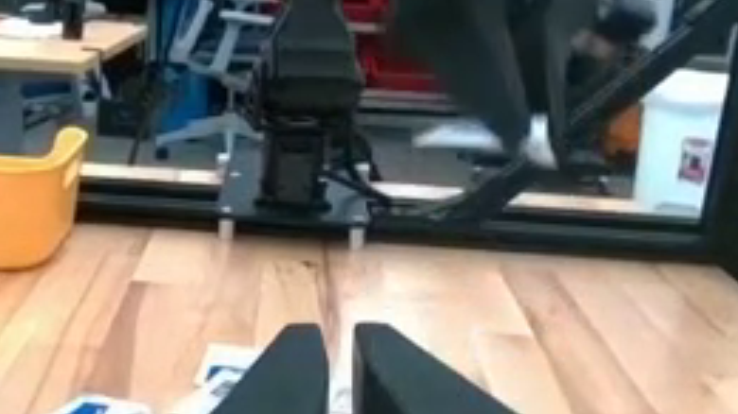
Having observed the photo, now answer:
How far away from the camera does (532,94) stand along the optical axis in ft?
1.251

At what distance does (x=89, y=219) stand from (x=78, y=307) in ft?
0.578

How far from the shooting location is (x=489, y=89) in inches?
14.57

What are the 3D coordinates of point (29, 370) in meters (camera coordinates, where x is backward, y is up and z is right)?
(-0.502, -0.093, -0.193)

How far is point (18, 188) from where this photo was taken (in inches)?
23.85

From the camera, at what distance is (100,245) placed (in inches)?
27.60

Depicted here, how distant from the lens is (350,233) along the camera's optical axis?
762 millimetres

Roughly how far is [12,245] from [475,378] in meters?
0.328

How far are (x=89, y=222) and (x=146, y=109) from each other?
135.1 centimetres

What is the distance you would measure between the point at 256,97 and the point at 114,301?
0.224m

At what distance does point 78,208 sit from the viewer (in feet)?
2.471

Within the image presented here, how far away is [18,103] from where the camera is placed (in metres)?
2.167

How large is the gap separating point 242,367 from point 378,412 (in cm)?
46.0

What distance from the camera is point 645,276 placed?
0.760 metres

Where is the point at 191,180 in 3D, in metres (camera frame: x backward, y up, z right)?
(-0.823, 0.024, -0.163)

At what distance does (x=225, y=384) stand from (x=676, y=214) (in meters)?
0.498

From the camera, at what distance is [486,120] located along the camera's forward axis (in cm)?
37.1

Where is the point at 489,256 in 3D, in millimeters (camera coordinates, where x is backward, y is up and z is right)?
(-766, -41, 95)
